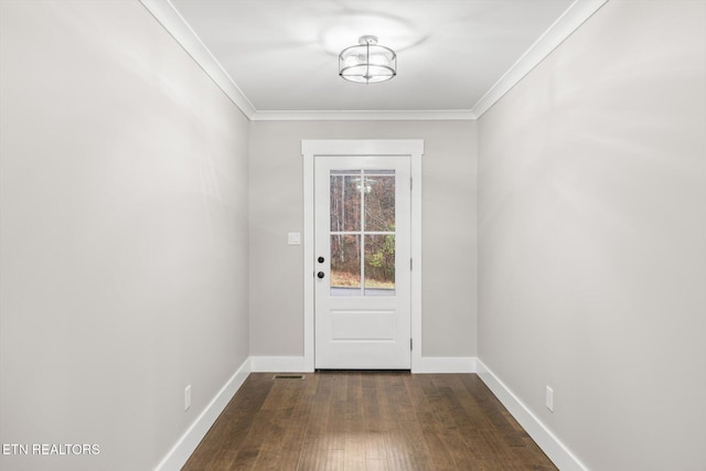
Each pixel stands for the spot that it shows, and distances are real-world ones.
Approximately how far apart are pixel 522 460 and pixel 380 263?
6.86ft

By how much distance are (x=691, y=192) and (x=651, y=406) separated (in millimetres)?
821

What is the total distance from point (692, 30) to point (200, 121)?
2.48m

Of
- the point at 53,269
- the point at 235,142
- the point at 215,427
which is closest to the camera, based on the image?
the point at 53,269

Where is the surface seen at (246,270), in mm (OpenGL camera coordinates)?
(-956, -317, -4156)

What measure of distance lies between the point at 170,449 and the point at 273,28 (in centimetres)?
229

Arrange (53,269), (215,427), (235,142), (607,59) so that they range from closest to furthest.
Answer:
(53,269)
(607,59)
(215,427)
(235,142)

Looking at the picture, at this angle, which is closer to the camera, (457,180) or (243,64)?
(243,64)

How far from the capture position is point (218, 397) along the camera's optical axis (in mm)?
3268

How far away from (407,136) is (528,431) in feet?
8.56

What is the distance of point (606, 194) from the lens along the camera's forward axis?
206cm

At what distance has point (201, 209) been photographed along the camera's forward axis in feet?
9.45

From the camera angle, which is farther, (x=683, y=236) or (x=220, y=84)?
(x=220, y=84)

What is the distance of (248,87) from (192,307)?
69.0 inches

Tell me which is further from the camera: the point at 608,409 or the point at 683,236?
the point at 608,409

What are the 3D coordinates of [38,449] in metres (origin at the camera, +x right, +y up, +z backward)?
(-0.96, -0.65, -1.41)

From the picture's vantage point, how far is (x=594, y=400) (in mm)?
2174

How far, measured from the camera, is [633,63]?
1.85 m

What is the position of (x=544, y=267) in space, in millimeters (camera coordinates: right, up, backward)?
(1129, -189, -2730)

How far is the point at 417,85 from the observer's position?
348 cm

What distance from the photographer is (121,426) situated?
6.23ft

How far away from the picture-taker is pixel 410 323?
4.29 metres

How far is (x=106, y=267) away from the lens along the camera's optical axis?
5.82 feet
